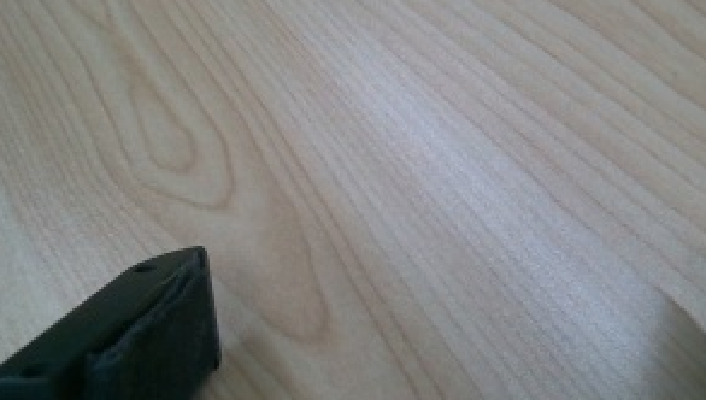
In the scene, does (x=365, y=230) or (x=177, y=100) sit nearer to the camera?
(x=365, y=230)

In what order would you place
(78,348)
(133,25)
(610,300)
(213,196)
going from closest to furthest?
(78,348) → (610,300) → (213,196) → (133,25)

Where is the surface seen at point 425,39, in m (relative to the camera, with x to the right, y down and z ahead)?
(0.019, -0.040, 0.133)

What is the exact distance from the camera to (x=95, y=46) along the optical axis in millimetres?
142

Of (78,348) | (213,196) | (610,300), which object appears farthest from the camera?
(213,196)

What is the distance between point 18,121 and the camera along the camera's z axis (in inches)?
5.20

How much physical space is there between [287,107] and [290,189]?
2.2 centimetres

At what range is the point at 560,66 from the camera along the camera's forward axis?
0.125 m

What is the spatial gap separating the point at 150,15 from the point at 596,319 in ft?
0.433

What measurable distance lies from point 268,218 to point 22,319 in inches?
1.95

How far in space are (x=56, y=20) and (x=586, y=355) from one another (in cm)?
15.3

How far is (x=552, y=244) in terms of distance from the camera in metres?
0.102

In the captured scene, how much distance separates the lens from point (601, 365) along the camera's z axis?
0.089 metres

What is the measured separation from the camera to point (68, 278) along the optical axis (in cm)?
11.0

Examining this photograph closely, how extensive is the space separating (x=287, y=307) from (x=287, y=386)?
1.5 cm

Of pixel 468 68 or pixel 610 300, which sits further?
pixel 468 68

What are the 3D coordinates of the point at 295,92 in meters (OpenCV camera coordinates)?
(-0.013, -0.025, 0.128)

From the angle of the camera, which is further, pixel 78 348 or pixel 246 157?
pixel 246 157

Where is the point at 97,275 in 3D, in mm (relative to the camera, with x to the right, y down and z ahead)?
(-50, 15, 109)

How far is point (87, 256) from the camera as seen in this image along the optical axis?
4.40 inches

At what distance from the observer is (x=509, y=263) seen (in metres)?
0.101

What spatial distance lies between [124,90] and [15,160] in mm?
28

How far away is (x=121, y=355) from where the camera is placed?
6.1cm
